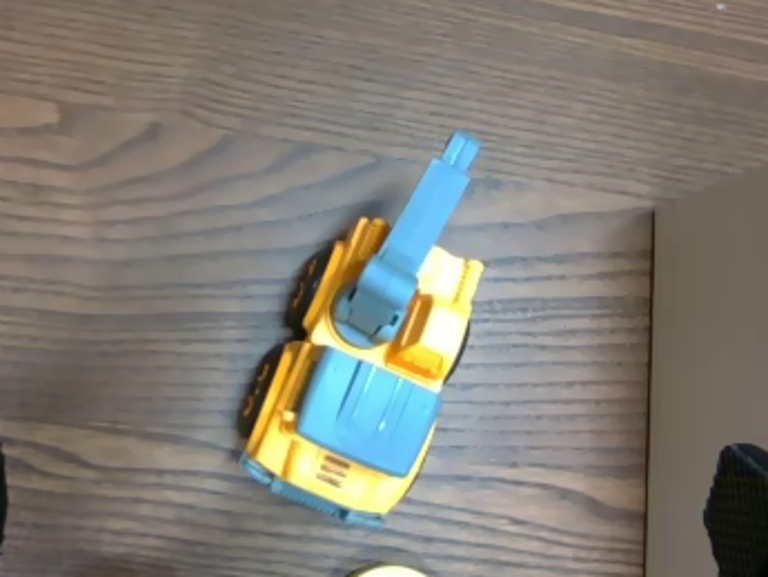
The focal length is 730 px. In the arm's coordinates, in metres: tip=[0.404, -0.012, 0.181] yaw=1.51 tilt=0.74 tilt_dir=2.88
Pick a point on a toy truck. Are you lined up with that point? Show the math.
Toy truck: at (346, 390)
Going straight down, the gripper lands at: (274, 433)
Error right in the image: about 0.019 m
Error up in the image: about 0.013 m
Image right, in the arm's axes = (cos(yaw), sin(yaw)) = (cos(1.51), sin(1.51)) = (0.061, 0.998)
Image up, in the arm's axes = (-sin(yaw), cos(yaw)) = (-0.998, 0.061)
Move = error right * image right + error up * image up = 0.019 * (0.061, 0.998) + 0.013 * (-0.998, 0.061) = (-0.012, 0.020) m
Goal = tip + move = (0.404, -0.012) + (-0.012, 0.020) = (0.392, 0.008) m
Length of the move = sqrt((-0.012)^2 + 0.020^2) = 0.023 m
Lined up (within 0.02 m)? 0.023 >= 0.02, so no
